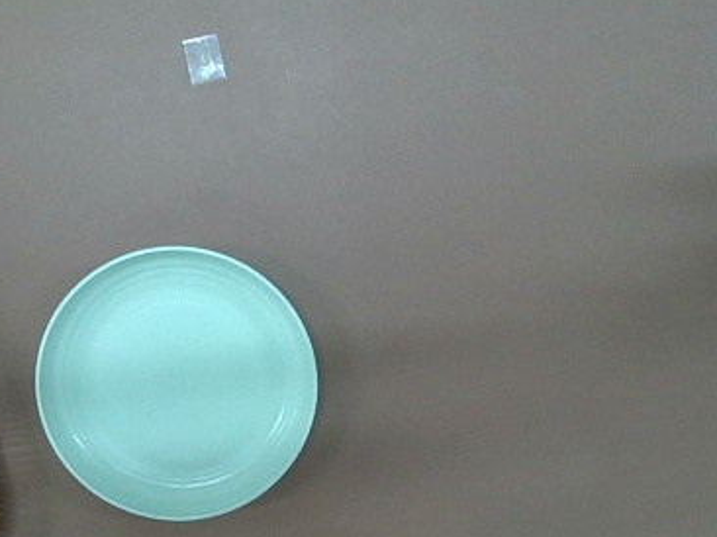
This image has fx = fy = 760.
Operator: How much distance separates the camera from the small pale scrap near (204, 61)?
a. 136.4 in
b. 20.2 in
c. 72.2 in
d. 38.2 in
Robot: b.
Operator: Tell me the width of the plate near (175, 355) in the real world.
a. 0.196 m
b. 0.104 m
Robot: a.
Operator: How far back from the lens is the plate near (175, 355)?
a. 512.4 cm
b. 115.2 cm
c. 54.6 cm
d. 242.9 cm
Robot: c.
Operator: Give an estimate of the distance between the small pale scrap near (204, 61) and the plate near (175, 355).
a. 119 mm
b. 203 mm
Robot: b.
